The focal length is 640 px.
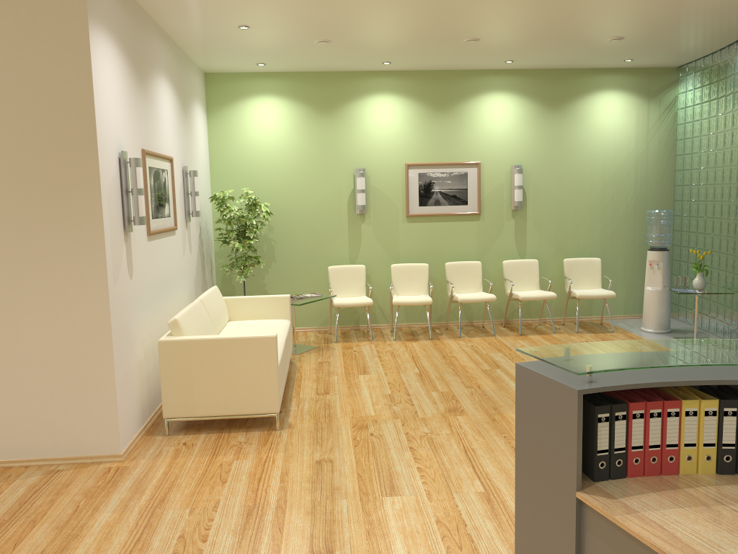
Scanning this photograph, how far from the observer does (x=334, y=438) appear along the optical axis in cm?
470

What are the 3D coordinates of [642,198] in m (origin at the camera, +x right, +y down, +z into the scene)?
(3.69, -1.05, 8.62)

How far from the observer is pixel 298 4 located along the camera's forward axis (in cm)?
531

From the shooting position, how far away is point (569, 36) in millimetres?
6623

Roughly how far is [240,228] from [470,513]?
5.10 metres

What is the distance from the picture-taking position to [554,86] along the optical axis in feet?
27.4

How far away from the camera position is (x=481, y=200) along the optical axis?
847 cm

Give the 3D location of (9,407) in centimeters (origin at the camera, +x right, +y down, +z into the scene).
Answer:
(-241, 88, 429)

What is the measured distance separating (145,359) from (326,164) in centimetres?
405

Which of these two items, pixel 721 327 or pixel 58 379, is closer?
pixel 58 379

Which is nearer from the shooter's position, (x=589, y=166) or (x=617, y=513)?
(x=617, y=513)

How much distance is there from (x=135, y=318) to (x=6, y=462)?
4.16 ft

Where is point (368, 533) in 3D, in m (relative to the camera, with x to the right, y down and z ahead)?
(0.00, 1.35, 3.36)

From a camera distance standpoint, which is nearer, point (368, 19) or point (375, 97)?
point (368, 19)

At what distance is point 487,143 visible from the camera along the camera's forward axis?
838 centimetres

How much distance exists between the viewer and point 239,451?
4.50m

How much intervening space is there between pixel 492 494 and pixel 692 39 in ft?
18.6

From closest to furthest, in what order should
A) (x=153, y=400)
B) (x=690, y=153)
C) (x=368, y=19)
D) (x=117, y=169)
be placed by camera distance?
1. (x=117, y=169)
2. (x=153, y=400)
3. (x=368, y=19)
4. (x=690, y=153)

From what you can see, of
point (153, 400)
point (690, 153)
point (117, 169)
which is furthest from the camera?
point (690, 153)

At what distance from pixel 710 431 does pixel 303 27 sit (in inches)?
199

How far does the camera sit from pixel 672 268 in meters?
8.73

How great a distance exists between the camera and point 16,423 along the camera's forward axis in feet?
14.1

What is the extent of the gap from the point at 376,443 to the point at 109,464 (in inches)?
71.8
